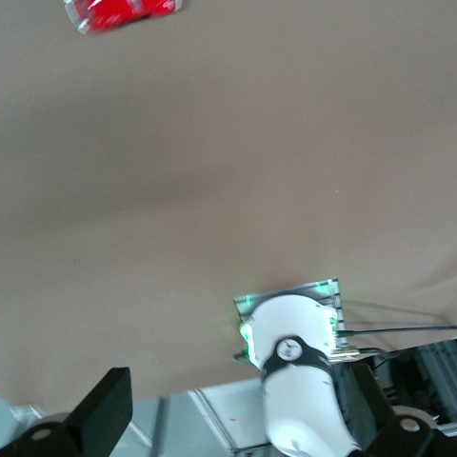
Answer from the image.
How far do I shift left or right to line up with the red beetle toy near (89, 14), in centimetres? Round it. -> 19 to the left
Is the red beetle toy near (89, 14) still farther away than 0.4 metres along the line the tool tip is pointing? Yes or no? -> no
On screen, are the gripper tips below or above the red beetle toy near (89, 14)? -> below
